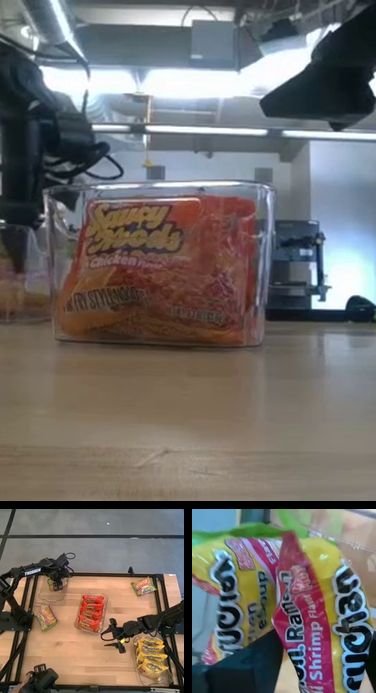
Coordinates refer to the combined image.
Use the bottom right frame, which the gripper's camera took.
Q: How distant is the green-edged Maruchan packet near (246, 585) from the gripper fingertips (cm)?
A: That's about 5.4cm.
